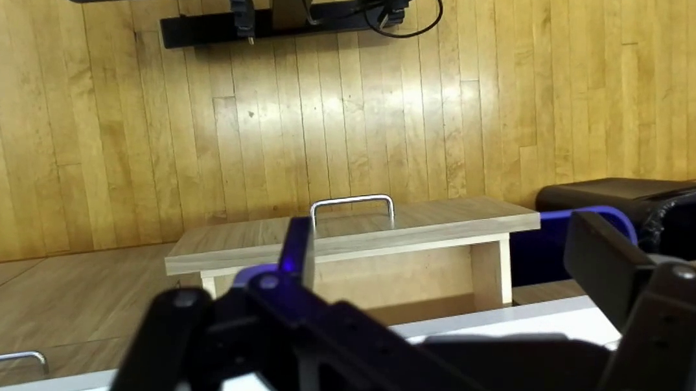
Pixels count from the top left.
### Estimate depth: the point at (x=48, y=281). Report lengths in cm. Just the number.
93.4

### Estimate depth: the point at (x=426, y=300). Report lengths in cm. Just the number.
67.0

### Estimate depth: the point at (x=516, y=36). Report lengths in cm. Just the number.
138.0

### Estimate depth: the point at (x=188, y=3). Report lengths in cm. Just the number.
120.8

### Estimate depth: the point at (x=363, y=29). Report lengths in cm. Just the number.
127.4

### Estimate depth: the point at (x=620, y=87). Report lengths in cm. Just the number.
146.3

